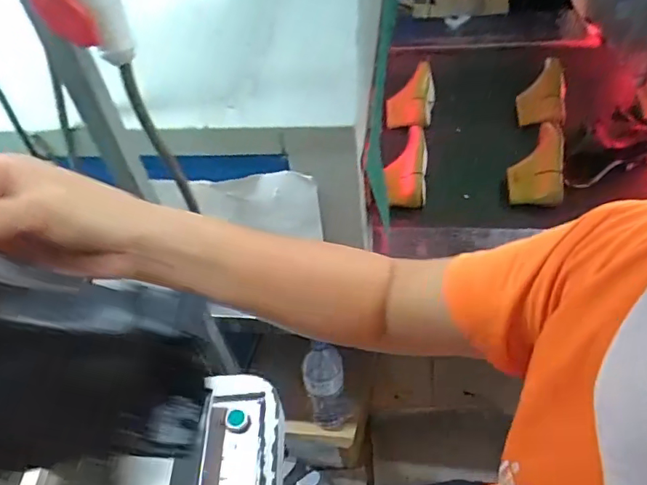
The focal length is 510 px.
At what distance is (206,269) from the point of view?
0.339 m

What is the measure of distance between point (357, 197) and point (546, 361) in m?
0.488

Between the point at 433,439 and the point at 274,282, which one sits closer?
the point at 274,282

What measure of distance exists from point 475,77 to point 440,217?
1.493 feet

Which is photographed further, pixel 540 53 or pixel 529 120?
pixel 540 53

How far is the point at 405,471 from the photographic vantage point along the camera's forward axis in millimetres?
1307

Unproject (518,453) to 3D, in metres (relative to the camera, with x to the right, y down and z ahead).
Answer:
(0.129, 0.139, 0.333)

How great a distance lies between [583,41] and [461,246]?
0.796 metres

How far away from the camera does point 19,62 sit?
63.9cm

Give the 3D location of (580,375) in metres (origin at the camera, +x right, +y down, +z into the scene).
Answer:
(0.148, 0.077, 0.292)

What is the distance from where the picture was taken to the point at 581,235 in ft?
1.013

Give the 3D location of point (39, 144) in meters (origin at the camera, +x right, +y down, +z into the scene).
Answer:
(-0.431, -0.149, 0.768)

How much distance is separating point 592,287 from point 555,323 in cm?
3.2

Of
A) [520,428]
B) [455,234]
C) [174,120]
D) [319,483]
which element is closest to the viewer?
[520,428]

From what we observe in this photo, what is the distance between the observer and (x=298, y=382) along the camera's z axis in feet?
3.872

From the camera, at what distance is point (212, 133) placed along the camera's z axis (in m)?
0.718

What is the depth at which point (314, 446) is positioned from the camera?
1270mm

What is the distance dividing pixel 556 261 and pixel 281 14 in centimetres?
112.8

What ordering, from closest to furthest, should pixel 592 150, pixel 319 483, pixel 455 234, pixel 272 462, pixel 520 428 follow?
pixel 520 428 < pixel 272 462 < pixel 455 234 < pixel 592 150 < pixel 319 483

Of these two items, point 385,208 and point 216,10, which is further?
point 216,10

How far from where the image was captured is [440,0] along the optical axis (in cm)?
226.9

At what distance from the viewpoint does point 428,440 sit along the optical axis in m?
1.456

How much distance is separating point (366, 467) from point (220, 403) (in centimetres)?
78.6
